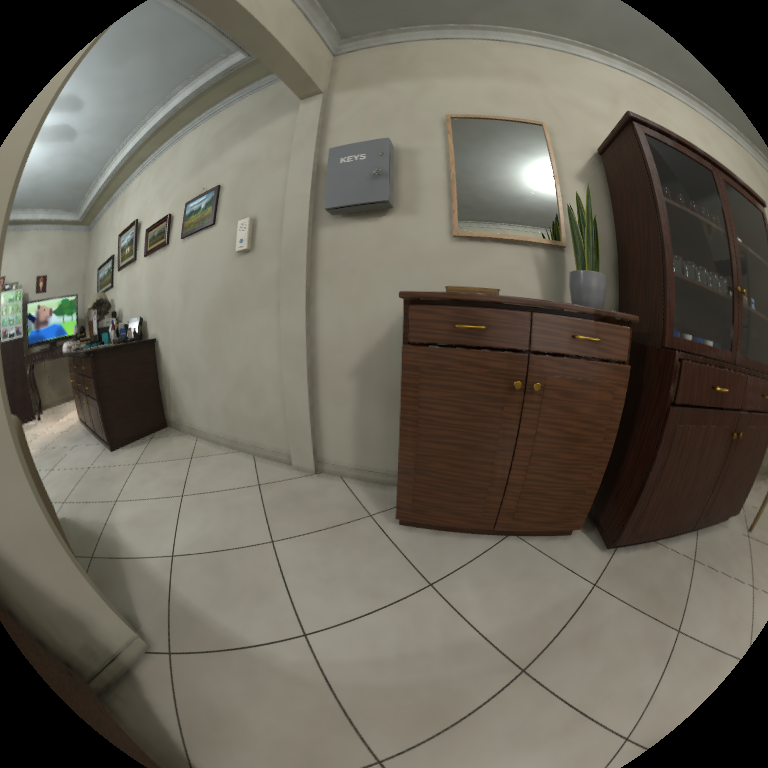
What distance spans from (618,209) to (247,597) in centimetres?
208.5

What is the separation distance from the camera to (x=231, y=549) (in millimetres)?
816

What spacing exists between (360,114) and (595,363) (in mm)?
1597

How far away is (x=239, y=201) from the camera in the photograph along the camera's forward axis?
1.22 m

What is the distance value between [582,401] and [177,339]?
2363 mm

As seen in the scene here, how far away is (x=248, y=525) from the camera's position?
0.97m

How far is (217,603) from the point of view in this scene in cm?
56.0

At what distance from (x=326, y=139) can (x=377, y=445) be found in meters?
1.66

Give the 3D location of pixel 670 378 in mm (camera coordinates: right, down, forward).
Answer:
(928, -18, 528)

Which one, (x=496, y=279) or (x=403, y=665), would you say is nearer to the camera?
(x=403, y=665)

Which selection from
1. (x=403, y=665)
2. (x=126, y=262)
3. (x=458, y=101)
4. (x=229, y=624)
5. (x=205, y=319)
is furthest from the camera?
(x=126, y=262)

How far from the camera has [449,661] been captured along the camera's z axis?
17.55 inches

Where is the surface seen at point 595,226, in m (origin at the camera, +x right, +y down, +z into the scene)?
(0.778, -0.579, 0.665)

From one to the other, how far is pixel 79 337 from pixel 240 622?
304.9 cm

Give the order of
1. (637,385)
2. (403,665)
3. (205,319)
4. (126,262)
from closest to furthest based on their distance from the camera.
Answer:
(403,665) → (637,385) → (205,319) → (126,262)

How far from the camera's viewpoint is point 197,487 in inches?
45.66

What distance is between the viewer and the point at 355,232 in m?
1.11

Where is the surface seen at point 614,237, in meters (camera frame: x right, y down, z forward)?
(1.045, -0.664, 0.788)

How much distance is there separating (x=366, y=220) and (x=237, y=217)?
0.85 meters

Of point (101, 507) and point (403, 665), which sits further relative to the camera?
point (101, 507)

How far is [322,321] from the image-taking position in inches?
49.16

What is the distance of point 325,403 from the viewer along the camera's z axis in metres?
1.34

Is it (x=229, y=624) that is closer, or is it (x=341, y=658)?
(x=341, y=658)
